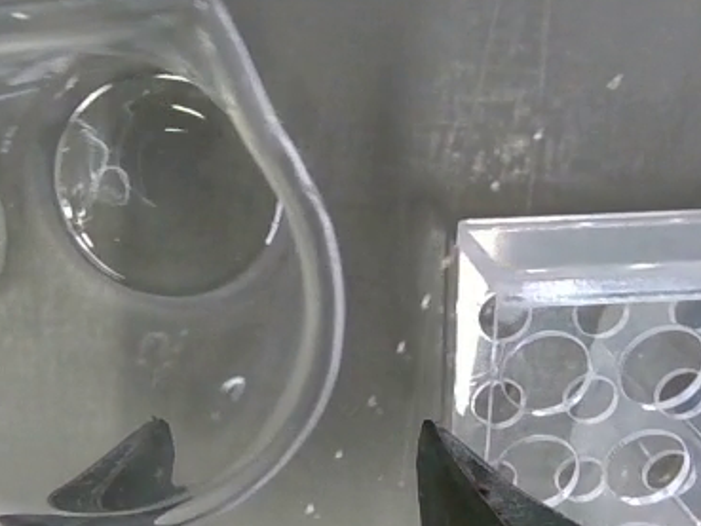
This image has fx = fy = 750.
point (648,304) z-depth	14.7 cm.
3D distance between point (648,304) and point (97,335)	10.9 cm.
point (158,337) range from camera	14.9 cm.
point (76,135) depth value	13.6 cm.
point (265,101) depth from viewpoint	13.7 cm.
